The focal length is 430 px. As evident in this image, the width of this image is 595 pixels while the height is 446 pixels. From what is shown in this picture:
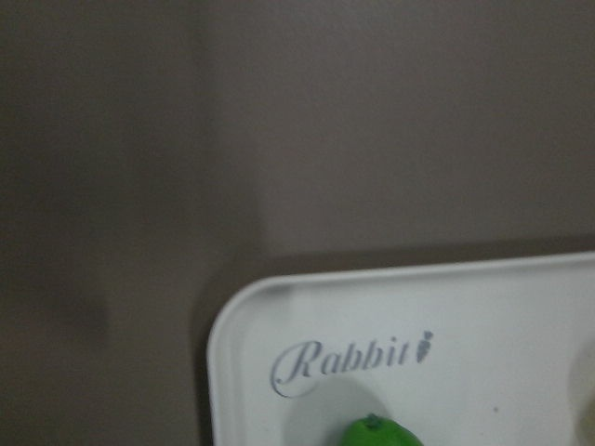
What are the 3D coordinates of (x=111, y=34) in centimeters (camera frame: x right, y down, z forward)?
(-7.7, -7.9, 17.8)

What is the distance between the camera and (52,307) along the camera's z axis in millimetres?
184

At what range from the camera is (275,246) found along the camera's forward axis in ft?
0.67

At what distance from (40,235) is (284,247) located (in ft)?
0.34

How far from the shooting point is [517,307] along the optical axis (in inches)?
9.47

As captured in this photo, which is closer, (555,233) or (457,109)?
(457,109)

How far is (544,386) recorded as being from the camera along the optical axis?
25.1cm

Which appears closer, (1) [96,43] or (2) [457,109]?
(1) [96,43]

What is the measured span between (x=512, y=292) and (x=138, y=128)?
0.687ft

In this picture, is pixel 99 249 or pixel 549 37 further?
pixel 549 37

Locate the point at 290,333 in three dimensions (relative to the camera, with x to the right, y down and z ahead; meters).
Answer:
(-0.004, 0.052, 0.209)

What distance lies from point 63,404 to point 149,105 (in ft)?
0.45

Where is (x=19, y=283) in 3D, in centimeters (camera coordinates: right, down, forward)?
(-11.6, 2.4, 18.0)

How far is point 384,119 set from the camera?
212mm

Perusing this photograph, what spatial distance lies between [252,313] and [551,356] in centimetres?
17.8

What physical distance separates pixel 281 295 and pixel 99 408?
95 mm

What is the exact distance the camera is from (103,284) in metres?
0.19

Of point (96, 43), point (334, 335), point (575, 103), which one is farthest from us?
point (575, 103)

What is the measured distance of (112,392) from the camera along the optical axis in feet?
0.64

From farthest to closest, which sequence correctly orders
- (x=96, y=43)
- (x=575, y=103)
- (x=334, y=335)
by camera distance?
(x=575, y=103)
(x=334, y=335)
(x=96, y=43)

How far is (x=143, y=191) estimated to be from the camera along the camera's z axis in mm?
188

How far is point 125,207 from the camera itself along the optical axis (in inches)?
7.37
